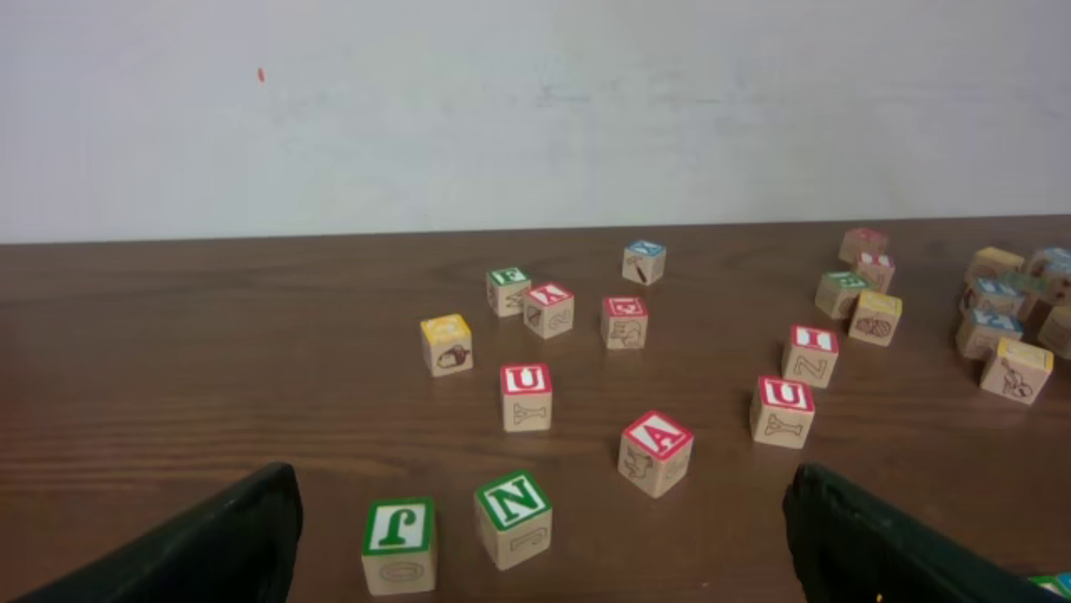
(1) Jaw opening for the yellow-faced cube at (447, 335) in millimeters? Answer in JSON.
Solution: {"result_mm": 34}
(2) What's the green-edged block at (514, 501)'s width in millimeters? Answer in JSON.
Solution: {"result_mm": 27}
(3) Between the green-edged block at (514, 501) and the yellow-faced cube at (447, 335), what's the distance in millimeters? Answer in JSON.
Solution: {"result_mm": 154}
